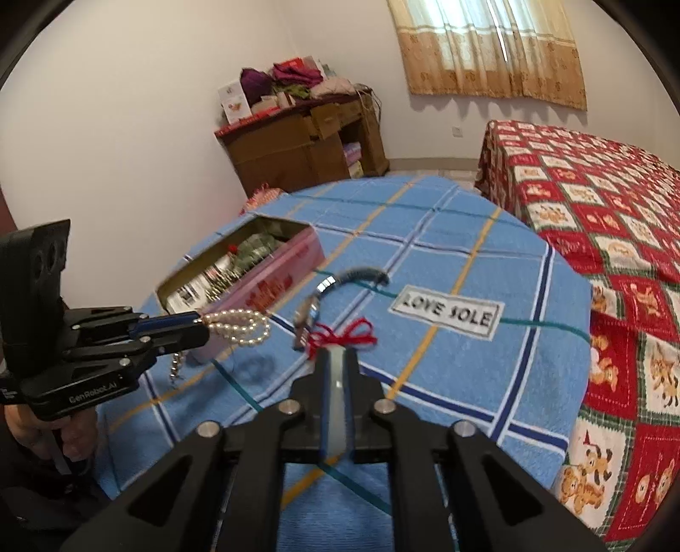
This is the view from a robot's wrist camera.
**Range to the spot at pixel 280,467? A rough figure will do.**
roughly 6 cm

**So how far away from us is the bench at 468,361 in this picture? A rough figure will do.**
roughly 16 cm

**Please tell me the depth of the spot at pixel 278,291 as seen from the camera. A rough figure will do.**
roughly 28 cm

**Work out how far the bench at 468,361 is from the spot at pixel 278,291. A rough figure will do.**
roughly 20 cm

